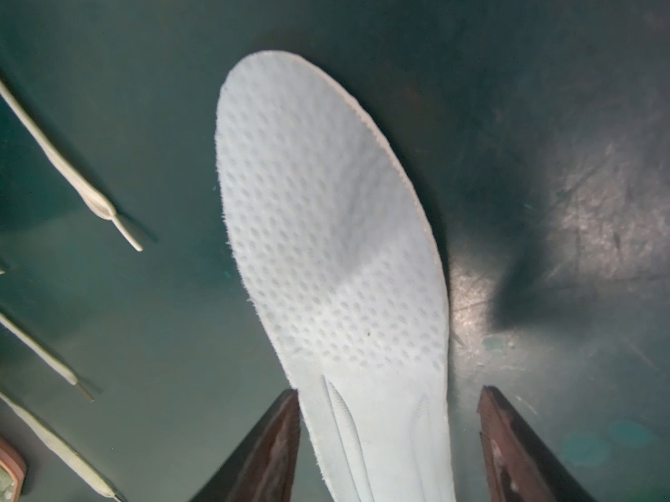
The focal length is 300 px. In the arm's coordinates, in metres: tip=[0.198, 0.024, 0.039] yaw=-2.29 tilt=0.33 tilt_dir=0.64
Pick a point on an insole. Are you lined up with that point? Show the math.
Insole: at (335, 249)
Spot straight below the gripper: (402, 350)
Error right in the image ≈ -0.027 m
Error up in the image ≈ 0.036 m
Image right, in the arm's axes = (cos(yaw), sin(yaw)) = (cos(-2.29), sin(-2.29)) = (-0.659, -0.752)
Image up, in the arm's axes = (-sin(yaw), cos(yaw)) = (0.752, -0.659)
Move = error right × image right + error up × image up = -0.027 × (-0.659, -0.752) + 0.036 × (0.752, -0.659) = (0.045, -0.003) m
Target = tip + move = (0.198, 0.024) + (0.045, -0.003) = (0.243, 0.021) m
Distance to move = √(0.045² + (-0.003)²) = 0.045 m
Lined up (within 0.02 m)? 0.045 ≥ 0.02, so no
